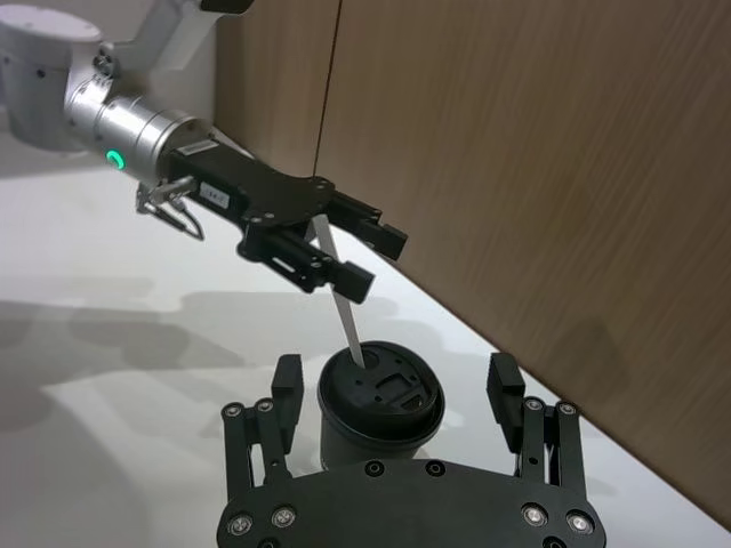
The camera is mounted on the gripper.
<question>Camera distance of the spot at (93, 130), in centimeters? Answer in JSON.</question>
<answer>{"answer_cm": 27.9}</answer>
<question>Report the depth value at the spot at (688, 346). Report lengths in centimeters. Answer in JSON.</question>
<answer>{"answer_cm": 37.1}</answer>
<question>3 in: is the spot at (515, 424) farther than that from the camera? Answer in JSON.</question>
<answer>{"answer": true}</answer>
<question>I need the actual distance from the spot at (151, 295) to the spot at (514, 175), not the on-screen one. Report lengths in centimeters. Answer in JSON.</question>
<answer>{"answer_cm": 39.5}</answer>
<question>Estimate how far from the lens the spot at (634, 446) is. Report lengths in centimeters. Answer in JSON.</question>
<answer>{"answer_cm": 42.9}</answer>
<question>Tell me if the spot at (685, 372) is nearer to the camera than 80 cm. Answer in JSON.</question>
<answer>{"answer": true}</answer>
